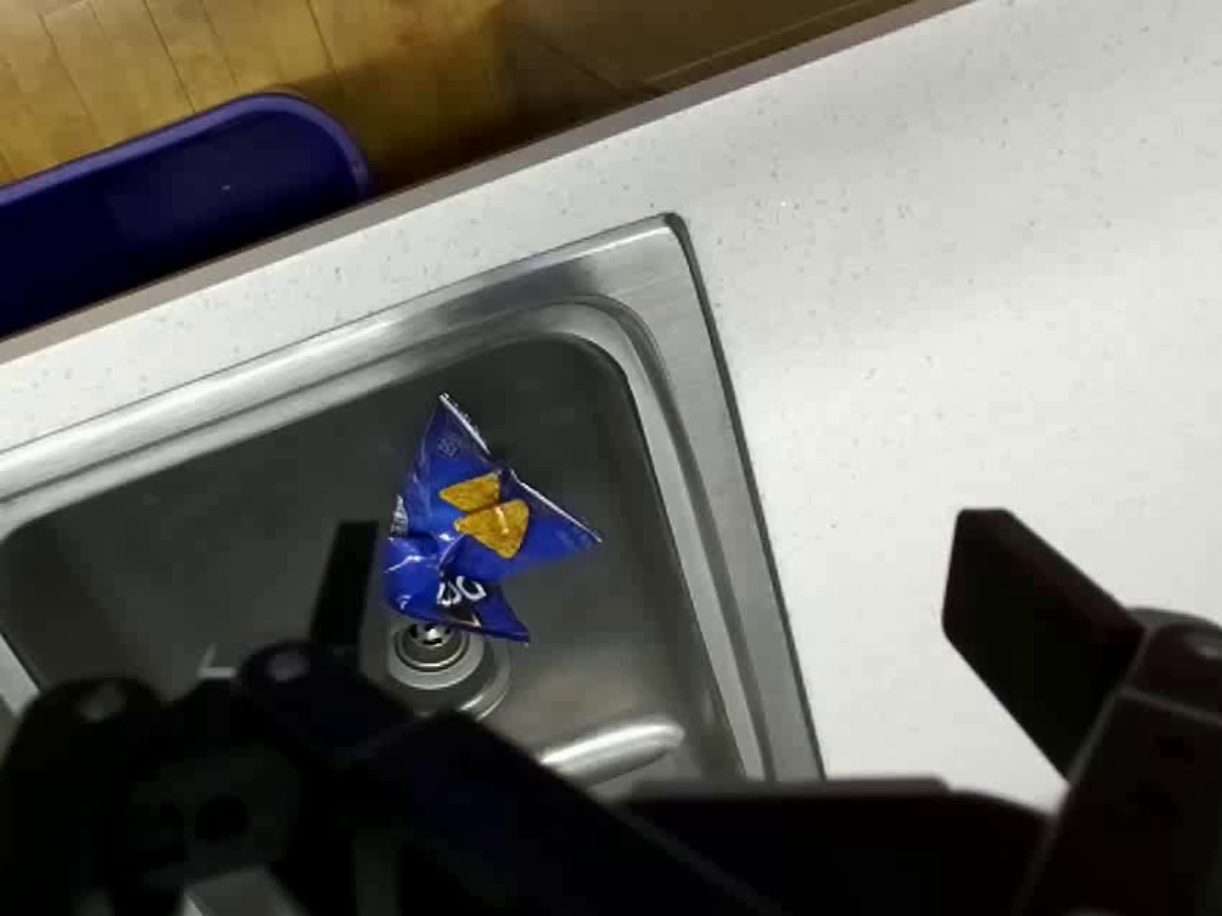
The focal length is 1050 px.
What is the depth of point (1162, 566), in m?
0.645
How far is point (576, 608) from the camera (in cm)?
75.8
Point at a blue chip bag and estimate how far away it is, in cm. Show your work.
Location: (476, 524)
Opposite edges: (414, 618), (515, 474)
Apparent size = √((515 − 414)² + (618 − 474)²) = 176 px
Actual size ≈ 11.4 cm
Depth = focal length × actual size / apparent size = 1050 × 11.4 / 176 = 68.0 cm
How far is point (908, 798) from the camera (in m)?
0.092
